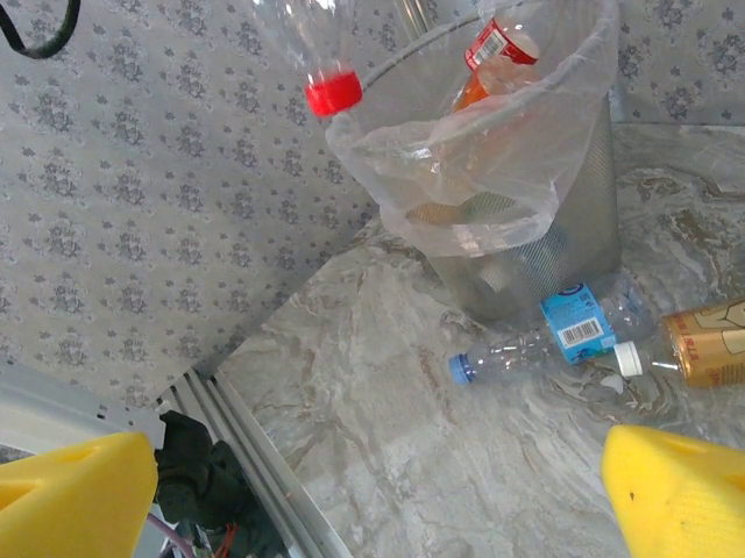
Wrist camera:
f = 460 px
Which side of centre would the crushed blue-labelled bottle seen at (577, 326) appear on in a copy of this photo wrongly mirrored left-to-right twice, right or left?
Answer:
right
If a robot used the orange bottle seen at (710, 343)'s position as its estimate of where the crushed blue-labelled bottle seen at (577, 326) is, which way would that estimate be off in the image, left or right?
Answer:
right
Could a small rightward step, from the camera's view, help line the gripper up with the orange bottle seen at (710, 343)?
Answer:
yes
